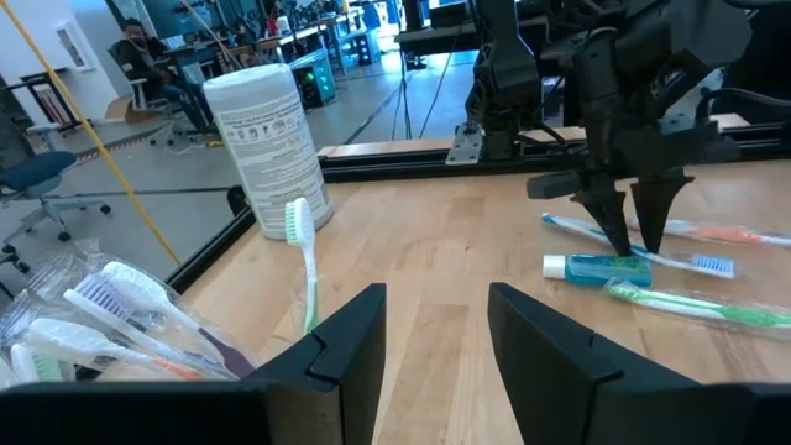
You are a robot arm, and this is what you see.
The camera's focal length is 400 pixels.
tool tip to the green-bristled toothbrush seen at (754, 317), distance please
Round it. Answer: 13 in.
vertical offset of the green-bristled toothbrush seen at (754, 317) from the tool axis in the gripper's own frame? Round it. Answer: 4 in down.
